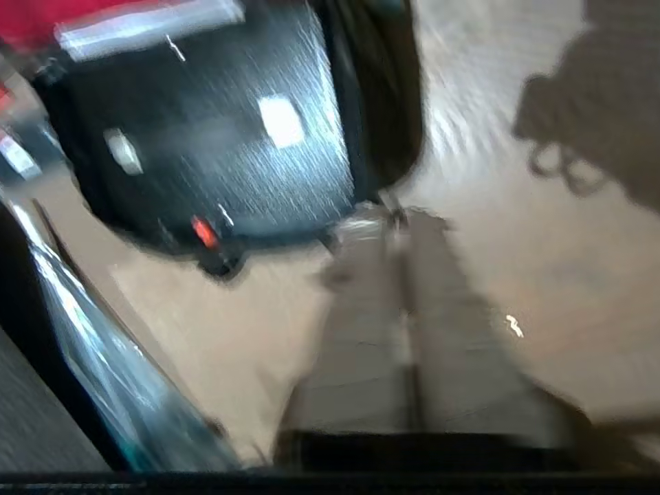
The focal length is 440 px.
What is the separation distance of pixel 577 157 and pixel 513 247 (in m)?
0.118

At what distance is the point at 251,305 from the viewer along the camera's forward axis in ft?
2.165

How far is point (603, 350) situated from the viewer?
50.6 cm

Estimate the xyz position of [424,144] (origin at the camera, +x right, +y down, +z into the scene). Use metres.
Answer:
(0.107, -0.116, 0.496)

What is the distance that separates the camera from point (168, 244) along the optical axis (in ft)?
1.502

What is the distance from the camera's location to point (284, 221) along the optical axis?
395 millimetres

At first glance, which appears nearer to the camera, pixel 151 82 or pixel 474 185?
pixel 151 82

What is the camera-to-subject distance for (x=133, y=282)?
2.382 ft

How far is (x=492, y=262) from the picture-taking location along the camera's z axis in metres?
0.515

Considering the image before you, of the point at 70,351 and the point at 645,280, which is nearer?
the point at 645,280

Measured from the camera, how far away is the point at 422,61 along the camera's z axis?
0.467 metres

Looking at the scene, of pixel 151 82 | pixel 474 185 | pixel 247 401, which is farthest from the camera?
pixel 247 401

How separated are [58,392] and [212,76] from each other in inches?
25.76

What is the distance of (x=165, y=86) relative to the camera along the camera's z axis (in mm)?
371

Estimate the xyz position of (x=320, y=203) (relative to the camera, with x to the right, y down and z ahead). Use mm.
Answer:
(-8, -37, 375)

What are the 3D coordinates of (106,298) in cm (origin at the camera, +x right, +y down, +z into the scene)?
(-37.2, 8.6, 76.3)

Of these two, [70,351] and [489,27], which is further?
[70,351]

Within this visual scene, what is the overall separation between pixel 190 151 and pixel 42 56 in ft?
0.533

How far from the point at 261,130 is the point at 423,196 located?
0.227m

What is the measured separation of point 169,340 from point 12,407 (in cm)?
22.8

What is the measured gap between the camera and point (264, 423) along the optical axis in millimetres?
738

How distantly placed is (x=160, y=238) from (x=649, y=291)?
0.525m

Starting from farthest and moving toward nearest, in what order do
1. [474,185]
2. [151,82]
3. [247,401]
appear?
[247,401]
[474,185]
[151,82]
